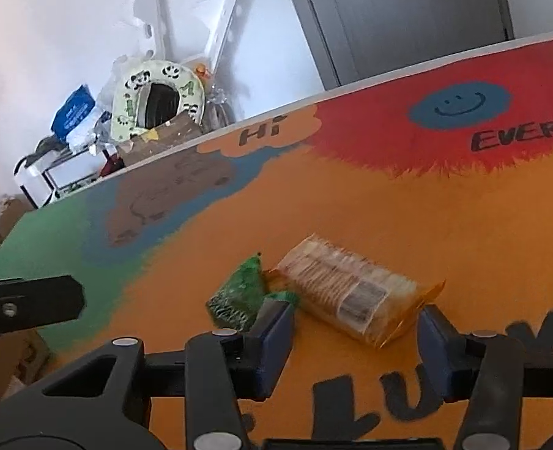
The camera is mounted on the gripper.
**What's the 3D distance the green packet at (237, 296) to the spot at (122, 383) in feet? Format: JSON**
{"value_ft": 0.6}

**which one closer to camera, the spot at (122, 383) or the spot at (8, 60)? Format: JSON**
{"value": "spot at (122, 383)"}

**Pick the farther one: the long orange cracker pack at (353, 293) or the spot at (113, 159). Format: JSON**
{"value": "spot at (113, 159)"}

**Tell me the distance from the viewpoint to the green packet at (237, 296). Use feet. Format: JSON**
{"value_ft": 0.8}

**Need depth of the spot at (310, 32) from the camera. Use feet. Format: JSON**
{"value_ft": 5.8}

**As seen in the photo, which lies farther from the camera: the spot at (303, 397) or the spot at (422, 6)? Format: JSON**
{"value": "spot at (422, 6)"}

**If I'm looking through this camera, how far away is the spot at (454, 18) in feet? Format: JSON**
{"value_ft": 5.4}

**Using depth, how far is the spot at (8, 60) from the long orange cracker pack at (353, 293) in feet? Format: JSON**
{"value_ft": 7.7}

